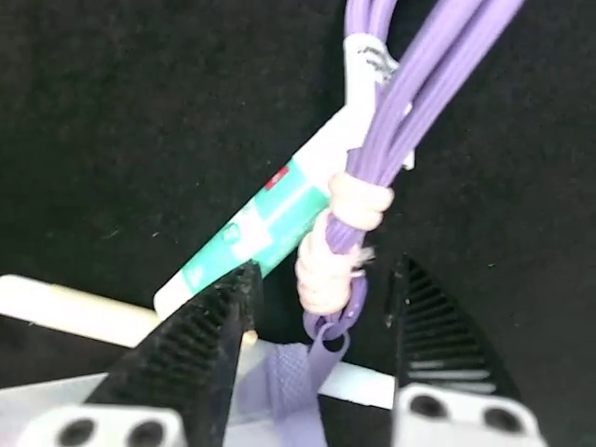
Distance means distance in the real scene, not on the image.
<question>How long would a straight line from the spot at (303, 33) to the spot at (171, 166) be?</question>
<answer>approximately 0.053 metres</answer>
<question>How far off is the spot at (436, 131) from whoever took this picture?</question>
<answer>approximately 0.130 metres</answer>
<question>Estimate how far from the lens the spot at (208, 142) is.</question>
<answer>approximately 0.124 metres</answer>
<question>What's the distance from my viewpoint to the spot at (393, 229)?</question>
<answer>approximately 0.139 metres</answer>
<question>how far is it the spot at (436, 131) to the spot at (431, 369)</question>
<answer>approximately 0.071 metres</answer>
